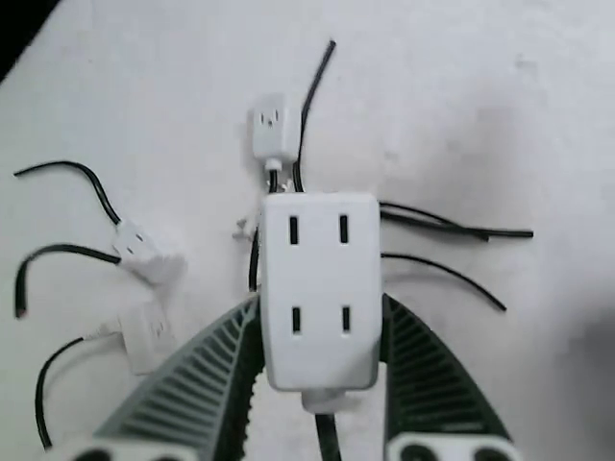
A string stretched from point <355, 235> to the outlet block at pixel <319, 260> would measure 1 cm.
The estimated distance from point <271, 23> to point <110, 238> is 19 cm.
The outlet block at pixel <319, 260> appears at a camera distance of 11 cm.
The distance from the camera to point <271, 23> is 30 cm.
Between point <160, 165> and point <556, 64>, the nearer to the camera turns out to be point <556, 64>.
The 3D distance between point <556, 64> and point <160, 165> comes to 27 cm.
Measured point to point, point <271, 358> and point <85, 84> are 30 cm apart.
